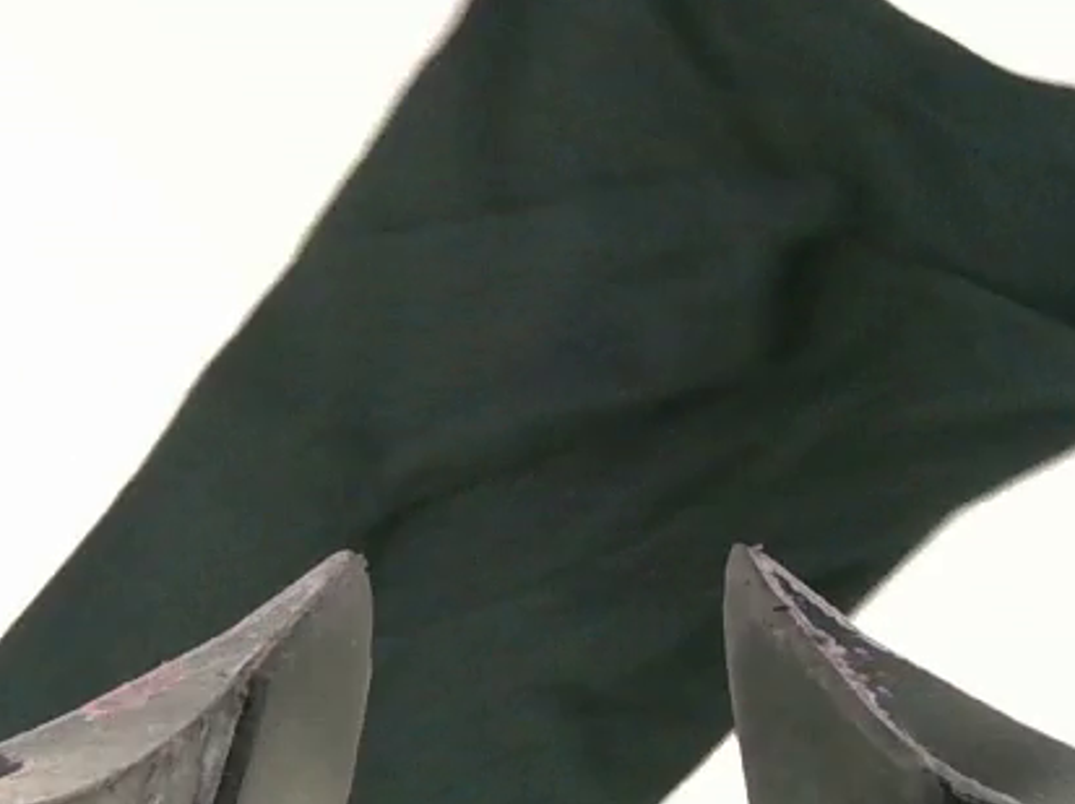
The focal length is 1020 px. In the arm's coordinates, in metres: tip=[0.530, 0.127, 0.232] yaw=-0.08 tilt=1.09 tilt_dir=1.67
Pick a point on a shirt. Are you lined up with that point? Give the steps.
Shirt: pixel (704, 326)
Going straight down, the gripper lands at: (760, 609)
Gap right in the image ~ -0.015 m
Gap up in the image ~ 0.098 m
Image right, in the arm's axes = (cos(yaw), sin(yaw)) = (cos(-0.08), sin(-0.08)) = (0.997, -0.080)
Image up, in the arm's axes = (-sin(yaw), cos(yaw)) = (0.080, 0.997)
Move = gap right * image right + gap up * image up = -0.015 * (0.997, -0.080) + 0.098 * (0.080, 0.997) = (-0.007, 0.099) m
Goal = tip + move = (0.530, 0.127) + (-0.007, 0.099) = (0.523, 0.226) m
Distance to move = sqrt((-0.007)**2 + 0.099**2) = 0.099 m
Lined up (within 0.02 m)? 0.099 >= 0.02, so no
